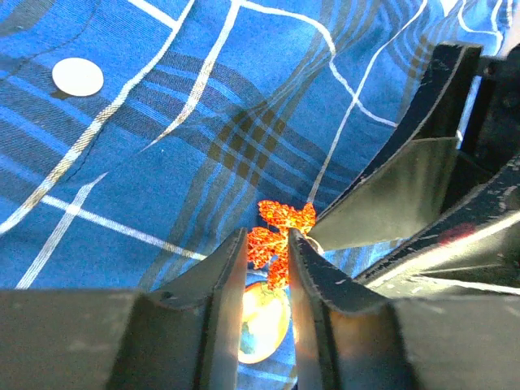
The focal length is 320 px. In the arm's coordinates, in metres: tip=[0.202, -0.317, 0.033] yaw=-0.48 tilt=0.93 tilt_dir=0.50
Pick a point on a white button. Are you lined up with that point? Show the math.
White button: pixel (76, 76)
Where the gripper would land if lowered straight down: (250, 230)
Offset right in the picture ≈ -0.073 m
Offset up in the picture ≈ 0.062 m
Picture right, in the arm's axes = (cos(yaw), sin(yaw)) = (cos(-0.48), sin(-0.48)) = (0.887, -0.462)
Picture up, in the arm's axes = (-sin(yaw), cos(yaw)) = (0.462, 0.887)
Move = offset right × picture right + offset up × picture up = -0.073 × (0.887, -0.462) + 0.062 × (0.462, 0.887) = (-0.036, 0.089) m
Target = tip + move = (0.202, -0.317) + (-0.036, 0.089) = (0.166, -0.228) m
Distance to move = √((-0.036)² + 0.089²) = 0.096 m
Lined up (within 0.02 m)? 0.096 ≥ 0.02, so no
